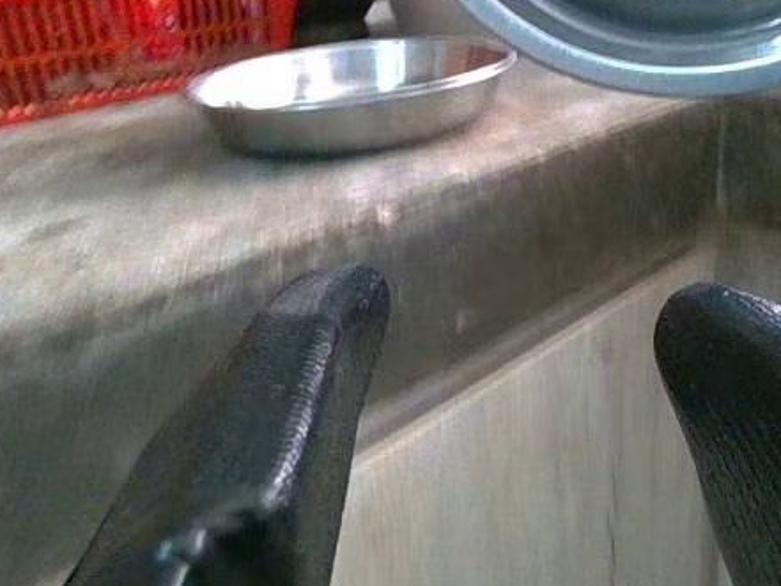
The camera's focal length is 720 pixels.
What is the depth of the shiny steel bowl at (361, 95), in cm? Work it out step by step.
Real span ≈ 14.0 cm
Endpoints: (206, 113), (498, 80)
Span in pixels = sqrt((498 - 206)^2 + (113 - 80)^2) = 294 px
Distance = focal length * real span / span in pixels = 720 * 14.0 / 294 = 34.3 cm
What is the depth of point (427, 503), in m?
0.326
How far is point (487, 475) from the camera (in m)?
0.351
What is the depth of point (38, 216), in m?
0.294
